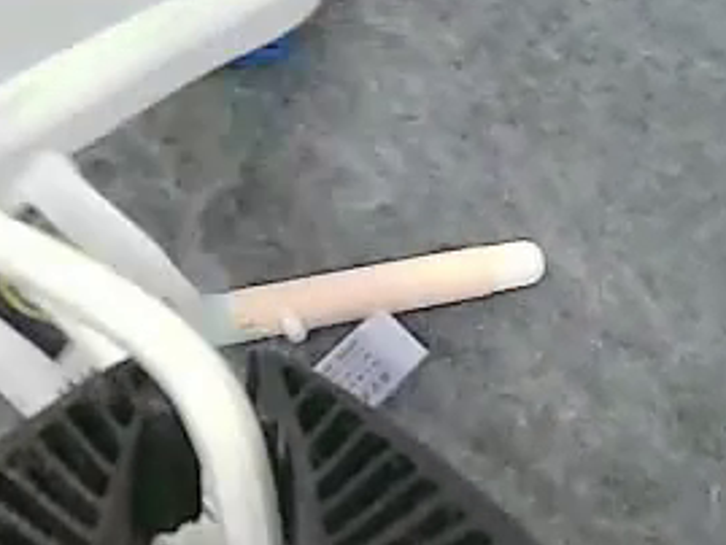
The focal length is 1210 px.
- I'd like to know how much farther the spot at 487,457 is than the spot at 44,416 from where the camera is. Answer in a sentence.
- That's about 6.6 in.
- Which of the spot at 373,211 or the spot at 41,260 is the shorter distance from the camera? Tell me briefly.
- The spot at 41,260.
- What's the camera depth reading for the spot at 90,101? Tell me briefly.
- Roughly 7.4 in.
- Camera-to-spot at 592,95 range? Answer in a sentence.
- Its depth is about 12.9 in.
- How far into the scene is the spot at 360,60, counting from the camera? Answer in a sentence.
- Its depth is about 12.5 in.
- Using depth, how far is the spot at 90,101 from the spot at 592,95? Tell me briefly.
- ~6.9 in
